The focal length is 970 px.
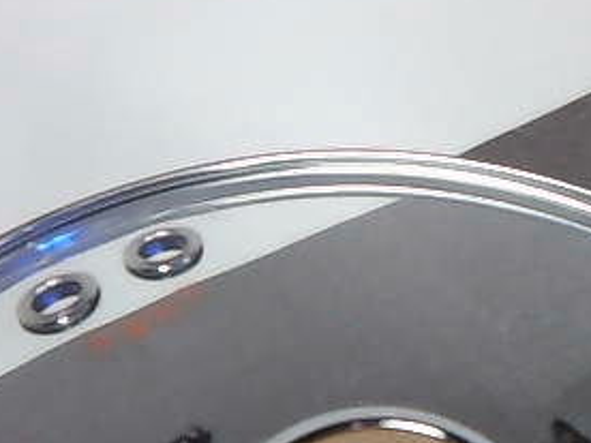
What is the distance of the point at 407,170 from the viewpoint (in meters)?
0.21

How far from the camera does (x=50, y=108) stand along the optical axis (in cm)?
80.0

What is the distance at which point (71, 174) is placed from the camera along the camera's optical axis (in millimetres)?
837

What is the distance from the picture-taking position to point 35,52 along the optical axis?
0.77m

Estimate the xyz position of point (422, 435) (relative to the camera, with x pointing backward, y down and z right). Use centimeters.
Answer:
(-11.0, 2.5, 1.5)

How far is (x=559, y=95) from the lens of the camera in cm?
99.4

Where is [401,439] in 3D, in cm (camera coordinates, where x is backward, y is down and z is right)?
(-10.9, 2.5, 1.2)

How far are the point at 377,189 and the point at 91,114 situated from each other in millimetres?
634

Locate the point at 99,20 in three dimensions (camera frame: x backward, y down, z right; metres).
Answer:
(-0.778, -0.156, -0.151)

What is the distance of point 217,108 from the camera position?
856mm

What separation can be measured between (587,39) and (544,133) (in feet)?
0.34

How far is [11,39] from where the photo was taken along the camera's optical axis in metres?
0.76

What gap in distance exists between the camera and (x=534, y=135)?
0.99 metres

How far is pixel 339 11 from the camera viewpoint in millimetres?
854

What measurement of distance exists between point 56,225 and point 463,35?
2.484 feet

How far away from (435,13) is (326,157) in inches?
27.83
